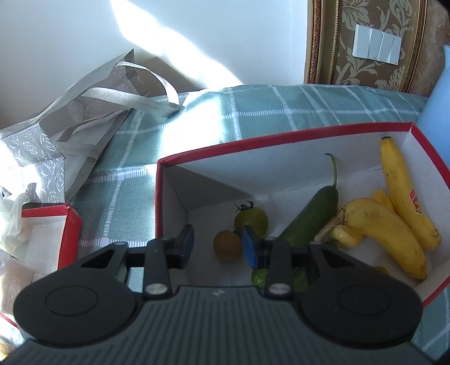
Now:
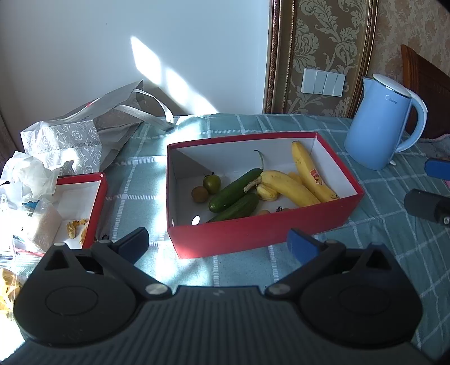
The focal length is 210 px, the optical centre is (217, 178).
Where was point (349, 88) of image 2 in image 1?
[404, 54]
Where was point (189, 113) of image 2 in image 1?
[202, 87]
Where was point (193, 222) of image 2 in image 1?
hidden
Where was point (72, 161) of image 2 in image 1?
[35, 184]
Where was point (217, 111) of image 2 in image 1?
[241, 81]
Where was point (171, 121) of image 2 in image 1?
[176, 101]
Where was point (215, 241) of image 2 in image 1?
out of view
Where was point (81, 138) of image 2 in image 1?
[36, 151]
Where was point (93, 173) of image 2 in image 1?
[57, 204]
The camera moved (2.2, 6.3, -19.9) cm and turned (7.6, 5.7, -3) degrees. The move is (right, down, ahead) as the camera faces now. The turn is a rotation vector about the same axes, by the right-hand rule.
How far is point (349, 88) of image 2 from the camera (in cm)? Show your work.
Match in image 1: (404, 54)
Lens distortion: too large to triangulate
Depth by eye ≈ 62.3 cm
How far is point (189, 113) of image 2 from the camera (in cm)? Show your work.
Match in image 1: (202, 87)
Lens distortion: too large to triangulate
Depth by eye ≈ 78.1 cm
